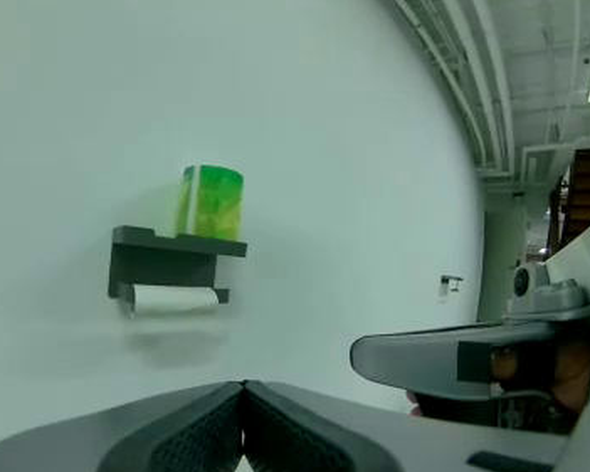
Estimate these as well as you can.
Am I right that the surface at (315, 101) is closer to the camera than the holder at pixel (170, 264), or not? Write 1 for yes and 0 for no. 0
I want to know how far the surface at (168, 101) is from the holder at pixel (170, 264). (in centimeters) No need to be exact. 26 cm
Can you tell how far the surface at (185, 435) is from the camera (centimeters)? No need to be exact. 6 cm
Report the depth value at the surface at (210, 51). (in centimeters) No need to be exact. 40 cm
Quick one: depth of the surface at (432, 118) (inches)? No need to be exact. 58 in
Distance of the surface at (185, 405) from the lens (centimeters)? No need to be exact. 7 cm
